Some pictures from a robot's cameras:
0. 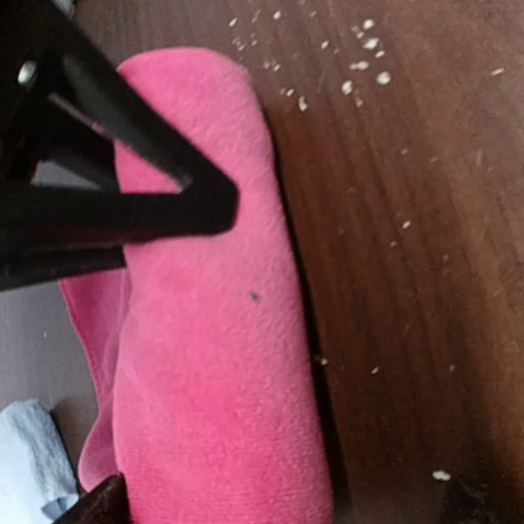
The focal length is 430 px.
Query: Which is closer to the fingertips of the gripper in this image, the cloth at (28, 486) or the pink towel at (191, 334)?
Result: the pink towel
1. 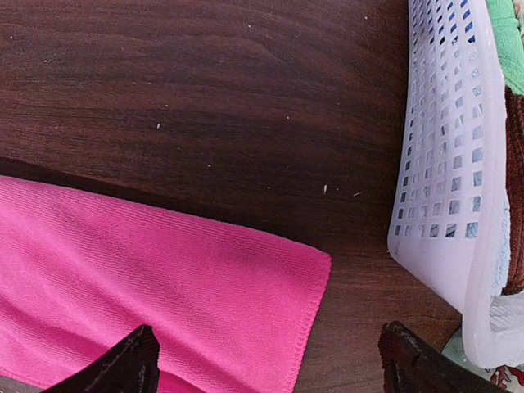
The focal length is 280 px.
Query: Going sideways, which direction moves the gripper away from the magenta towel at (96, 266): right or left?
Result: right
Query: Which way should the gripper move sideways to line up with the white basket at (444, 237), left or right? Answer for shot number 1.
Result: right
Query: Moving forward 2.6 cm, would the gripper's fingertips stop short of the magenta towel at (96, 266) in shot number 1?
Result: yes
